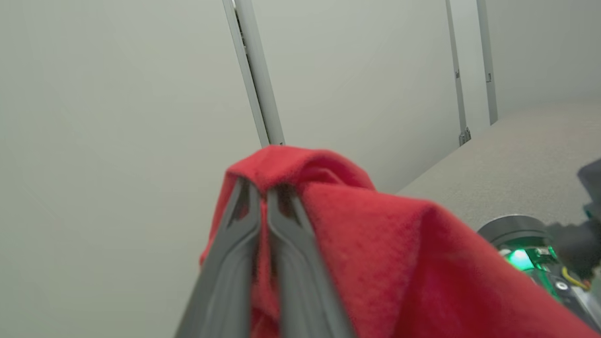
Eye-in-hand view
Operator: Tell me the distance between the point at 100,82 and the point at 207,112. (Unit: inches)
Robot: 8.5 in
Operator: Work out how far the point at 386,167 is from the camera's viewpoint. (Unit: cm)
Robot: 117.4 cm
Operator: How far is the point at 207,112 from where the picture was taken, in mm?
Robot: 682 mm
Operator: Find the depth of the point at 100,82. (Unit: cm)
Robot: 53.2 cm
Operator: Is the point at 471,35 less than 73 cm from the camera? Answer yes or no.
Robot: no
